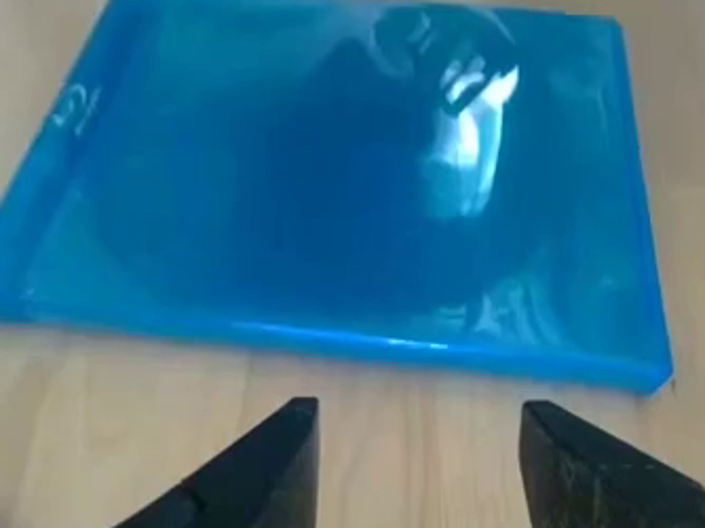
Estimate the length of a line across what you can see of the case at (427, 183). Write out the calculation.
True span ~ 18.2 cm
Edge pixels: (34, 140), (646, 208)
Span in the image = sqrt((646 - 34)**2 + (208 - 140)**2) = 616 px
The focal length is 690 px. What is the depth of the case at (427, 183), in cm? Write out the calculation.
Distance from the camera = focal length * true span / span in the image = 690 * 18.2 / 616 = 20.4 cm
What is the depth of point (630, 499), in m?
0.07
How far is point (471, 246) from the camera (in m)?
0.19
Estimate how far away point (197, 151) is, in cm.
20.5
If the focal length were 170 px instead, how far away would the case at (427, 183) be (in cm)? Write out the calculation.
Distance from the camera = focal length * true span / span in the image = 170 * 18.2 / 616 = 5.0 cm
